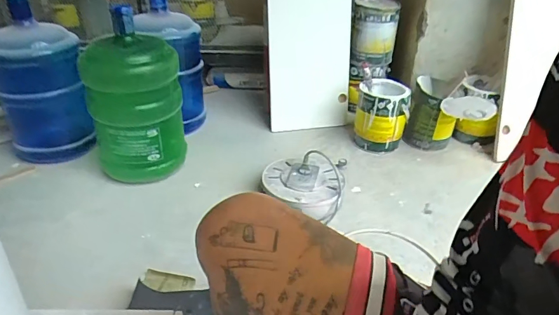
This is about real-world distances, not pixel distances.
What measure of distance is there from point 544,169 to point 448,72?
1.225 metres

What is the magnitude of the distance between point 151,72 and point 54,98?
304 mm

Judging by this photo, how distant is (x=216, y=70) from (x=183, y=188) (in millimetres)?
701

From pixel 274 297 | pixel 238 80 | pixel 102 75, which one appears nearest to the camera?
pixel 274 297

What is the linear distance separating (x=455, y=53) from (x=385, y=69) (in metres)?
0.236

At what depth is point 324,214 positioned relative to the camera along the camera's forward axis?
42.96 inches

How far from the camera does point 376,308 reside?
0.411 m

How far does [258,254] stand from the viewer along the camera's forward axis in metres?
0.436

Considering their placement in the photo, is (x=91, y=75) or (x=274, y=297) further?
(x=91, y=75)

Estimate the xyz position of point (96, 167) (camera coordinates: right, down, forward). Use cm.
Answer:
(-52.9, 2.8, 120.6)

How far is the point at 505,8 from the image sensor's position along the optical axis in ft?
4.259

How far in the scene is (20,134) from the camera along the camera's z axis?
1.235m

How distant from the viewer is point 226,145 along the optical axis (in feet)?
4.604

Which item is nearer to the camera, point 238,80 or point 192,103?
point 192,103

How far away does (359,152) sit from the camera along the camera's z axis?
1.404 m

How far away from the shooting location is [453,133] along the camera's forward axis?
1.393 metres

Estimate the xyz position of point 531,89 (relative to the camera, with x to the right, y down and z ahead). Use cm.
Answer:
(79.1, -21.4, 131.2)

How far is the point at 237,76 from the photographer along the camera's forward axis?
69.86 inches

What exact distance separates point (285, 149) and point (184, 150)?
0.346 metres

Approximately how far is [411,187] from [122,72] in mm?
852

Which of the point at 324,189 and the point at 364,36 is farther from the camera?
the point at 364,36

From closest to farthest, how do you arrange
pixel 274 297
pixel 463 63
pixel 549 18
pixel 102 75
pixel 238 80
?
pixel 274 297
pixel 102 75
pixel 549 18
pixel 463 63
pixel 238 80

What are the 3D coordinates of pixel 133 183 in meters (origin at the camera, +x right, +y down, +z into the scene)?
(-0.424, 0.076, 1.210)
